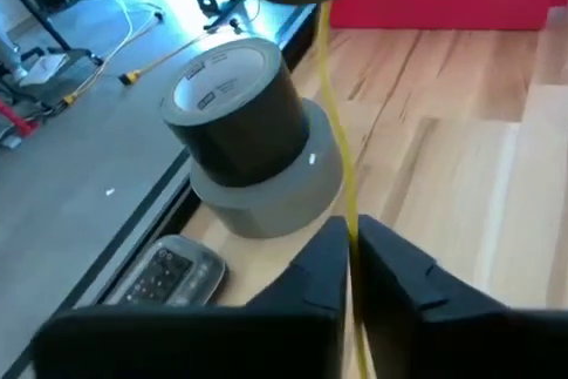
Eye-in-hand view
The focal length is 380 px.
### Would the spool seen at x=233, y=114 make it through a 13 cm-wide passage? (Y/N)
Y

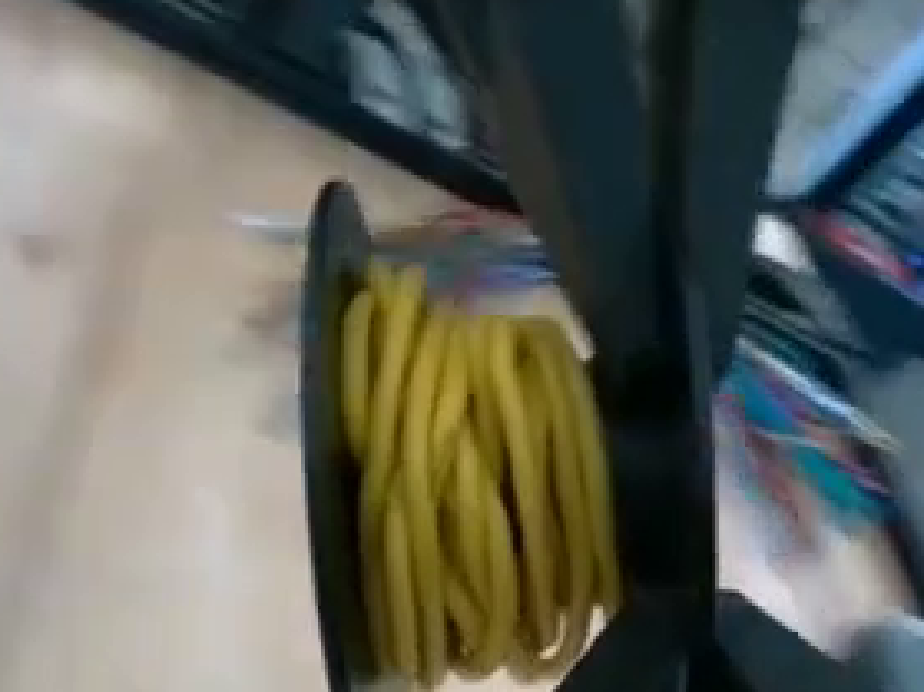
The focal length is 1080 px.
### Would the yellow coil make it through a 5 cm-wide passage? (Y/N)
Y

